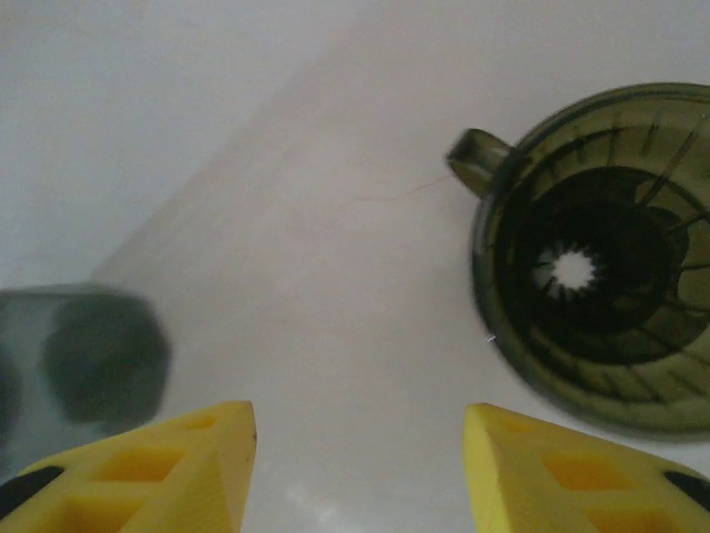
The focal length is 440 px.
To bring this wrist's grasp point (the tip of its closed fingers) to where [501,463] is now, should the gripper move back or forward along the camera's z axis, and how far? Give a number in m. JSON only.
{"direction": "back", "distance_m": 0.023}

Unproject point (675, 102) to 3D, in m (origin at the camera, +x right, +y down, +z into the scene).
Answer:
(0.098, -0.050, 0.131)

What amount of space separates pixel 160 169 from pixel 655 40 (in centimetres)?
26.4

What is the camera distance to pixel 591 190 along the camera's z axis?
6.64 inches

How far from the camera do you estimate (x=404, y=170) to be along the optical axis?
22.4 cm

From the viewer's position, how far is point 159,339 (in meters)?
0.25

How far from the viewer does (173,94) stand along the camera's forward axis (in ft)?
0.83

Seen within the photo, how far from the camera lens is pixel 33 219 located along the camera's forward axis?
26.9 centimetres

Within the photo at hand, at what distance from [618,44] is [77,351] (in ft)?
1.10

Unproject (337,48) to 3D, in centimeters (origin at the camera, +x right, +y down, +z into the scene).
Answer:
(-0.8, -11.8, 23.4)

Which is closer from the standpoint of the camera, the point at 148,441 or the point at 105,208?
the point at 148,441

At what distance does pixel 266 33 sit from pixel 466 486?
0.26m

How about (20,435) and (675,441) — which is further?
(20,435)

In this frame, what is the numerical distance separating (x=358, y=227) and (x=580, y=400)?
0.13m

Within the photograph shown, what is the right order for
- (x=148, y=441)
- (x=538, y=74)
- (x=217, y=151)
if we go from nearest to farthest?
(x=148, y=441), (x=538, y=74), (x=217, y=151)

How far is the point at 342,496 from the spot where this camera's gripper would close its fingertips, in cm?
15.5

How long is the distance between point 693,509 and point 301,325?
0.19 metres

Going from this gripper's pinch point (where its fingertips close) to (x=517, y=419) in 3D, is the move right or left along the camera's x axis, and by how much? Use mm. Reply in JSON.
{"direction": "right", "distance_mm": 30}

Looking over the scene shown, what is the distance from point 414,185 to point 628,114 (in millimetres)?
103

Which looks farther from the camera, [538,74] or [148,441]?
[538,74]

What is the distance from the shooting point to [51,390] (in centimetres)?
26.0

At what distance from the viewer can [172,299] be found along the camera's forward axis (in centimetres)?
24.7

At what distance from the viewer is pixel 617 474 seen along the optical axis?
2.54 inches

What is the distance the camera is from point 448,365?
0.706 ft

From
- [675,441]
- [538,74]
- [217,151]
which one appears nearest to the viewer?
[675,441]

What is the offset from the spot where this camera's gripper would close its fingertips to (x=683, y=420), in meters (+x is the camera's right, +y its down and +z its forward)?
(0.097, 0.012, 0.034)

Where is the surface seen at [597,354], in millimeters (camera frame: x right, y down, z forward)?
(89, 32, 157)
